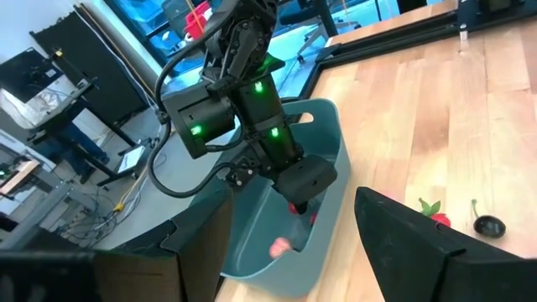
A box must be placed so both the dark cherry at (489,226) and the pink ball are to its right in the image. Which one should it sit just beside, the pink ball or the dark cherry at (489,226)?
Answer:
The pink ball.
If the dark cherry at (489,226) is to end up where the pink ball is now, must it go right or left in the camera view?
Answer:
Left.
